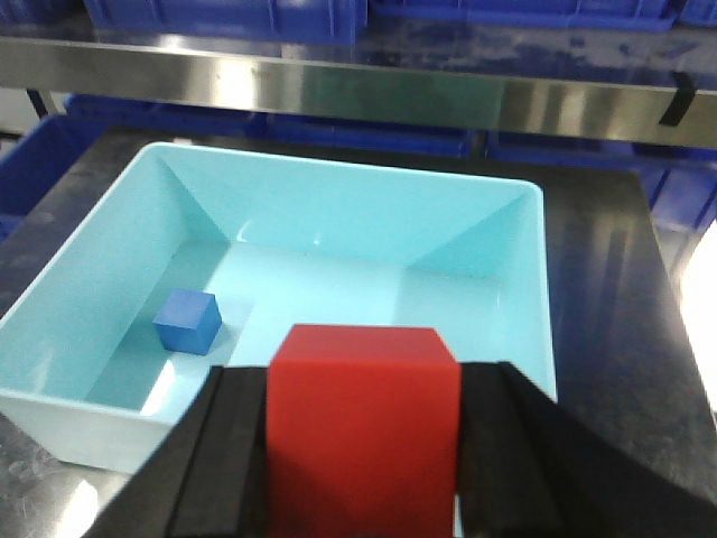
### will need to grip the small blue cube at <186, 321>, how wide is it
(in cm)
5.0 centimeters

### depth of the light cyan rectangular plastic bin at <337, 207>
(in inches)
Roughly 18.2 inches from the viewpoint.

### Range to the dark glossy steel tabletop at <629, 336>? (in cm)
44.3 centimeters, roughly.

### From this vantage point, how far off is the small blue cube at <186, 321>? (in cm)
40.3 centimeters.

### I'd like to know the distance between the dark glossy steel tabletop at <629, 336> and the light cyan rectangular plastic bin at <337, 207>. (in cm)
Approximately 25.5 centimeters.

